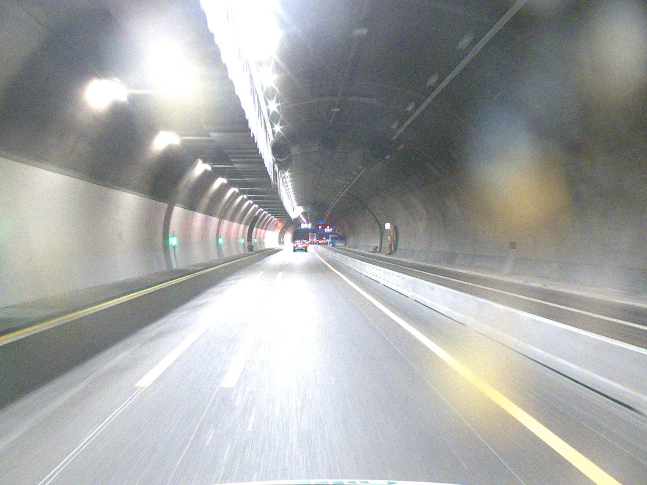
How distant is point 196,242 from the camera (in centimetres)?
4042

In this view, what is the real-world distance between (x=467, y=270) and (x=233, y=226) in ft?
102

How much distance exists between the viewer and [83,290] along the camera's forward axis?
18420mm

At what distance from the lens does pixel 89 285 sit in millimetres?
19097

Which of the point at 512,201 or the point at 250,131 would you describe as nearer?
the point at 250,131

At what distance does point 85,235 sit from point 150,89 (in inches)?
180

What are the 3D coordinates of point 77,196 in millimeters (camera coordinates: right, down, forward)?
(-6923, -1238, 18211)

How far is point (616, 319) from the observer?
539 inches

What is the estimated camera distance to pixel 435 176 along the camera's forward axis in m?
41.8

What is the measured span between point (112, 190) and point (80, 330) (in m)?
11.2

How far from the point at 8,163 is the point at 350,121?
25.9 meters

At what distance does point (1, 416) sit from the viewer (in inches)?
221

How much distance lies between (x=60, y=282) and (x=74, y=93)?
16.3ft

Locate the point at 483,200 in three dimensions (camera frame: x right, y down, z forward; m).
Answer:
(8.69, -2.18, 35.55)

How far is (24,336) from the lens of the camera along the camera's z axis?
10208mm

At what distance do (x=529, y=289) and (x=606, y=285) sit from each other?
2.44 m

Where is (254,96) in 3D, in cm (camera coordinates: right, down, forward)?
(-245, -492, 2298)

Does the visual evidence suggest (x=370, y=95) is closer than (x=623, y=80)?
No

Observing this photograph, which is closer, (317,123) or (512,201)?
(512,201)

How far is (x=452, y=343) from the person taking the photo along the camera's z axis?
10023 mm

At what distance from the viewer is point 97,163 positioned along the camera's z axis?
739 inches

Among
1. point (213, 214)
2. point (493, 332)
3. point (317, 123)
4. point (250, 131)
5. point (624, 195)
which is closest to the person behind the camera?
point (493, 332)

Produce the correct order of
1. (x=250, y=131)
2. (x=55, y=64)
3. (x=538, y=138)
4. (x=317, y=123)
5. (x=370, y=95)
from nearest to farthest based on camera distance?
(x=55, y=64) → (x=250, y=131) → (x=538, y=138) → (x=370, y=95) → (x=317, y=123)
